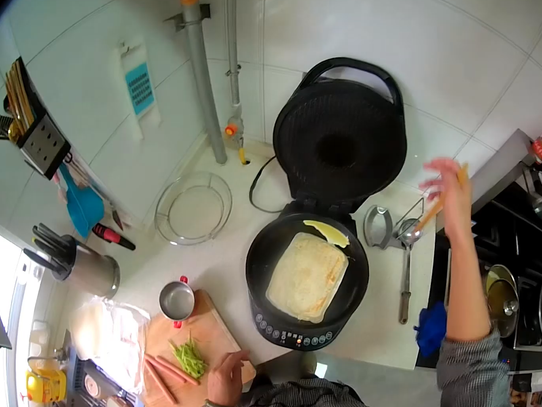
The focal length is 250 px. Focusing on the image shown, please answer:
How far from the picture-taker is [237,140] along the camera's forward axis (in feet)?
2.550

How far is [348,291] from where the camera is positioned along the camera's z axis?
2.004 ft

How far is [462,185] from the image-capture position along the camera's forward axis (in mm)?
289

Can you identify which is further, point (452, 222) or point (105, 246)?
point (105, 246)

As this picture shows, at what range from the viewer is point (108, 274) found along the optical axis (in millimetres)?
686

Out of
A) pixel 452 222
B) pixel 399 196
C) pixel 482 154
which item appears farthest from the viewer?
pixel 399 196

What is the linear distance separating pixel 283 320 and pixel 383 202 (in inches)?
20.73

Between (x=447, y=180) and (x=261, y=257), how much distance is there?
501mm

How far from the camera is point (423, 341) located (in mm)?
548

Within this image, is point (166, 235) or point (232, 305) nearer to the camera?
point (232, 305)

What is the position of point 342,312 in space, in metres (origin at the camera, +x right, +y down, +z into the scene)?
(0.182, 0.285, 0.577)

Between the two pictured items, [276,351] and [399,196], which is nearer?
[276,351]

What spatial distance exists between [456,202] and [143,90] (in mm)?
704

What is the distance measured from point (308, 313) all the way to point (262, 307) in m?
0.121

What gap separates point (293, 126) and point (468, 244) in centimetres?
45.2

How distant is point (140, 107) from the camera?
54.2 centimetres

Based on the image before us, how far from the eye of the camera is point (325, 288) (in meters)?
0.614

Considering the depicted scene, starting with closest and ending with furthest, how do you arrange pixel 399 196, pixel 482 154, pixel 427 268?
pixel 482 154 → pixel 427 268 → pixel 399 196

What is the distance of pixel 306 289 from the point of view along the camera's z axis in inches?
24.18

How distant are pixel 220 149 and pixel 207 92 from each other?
0.788 feet

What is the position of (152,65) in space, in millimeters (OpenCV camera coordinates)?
(-316, -352, 499)

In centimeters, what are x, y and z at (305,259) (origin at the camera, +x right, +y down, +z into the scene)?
(9.5, 15.4, 65.7)

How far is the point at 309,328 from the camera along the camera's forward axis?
560 millimetres
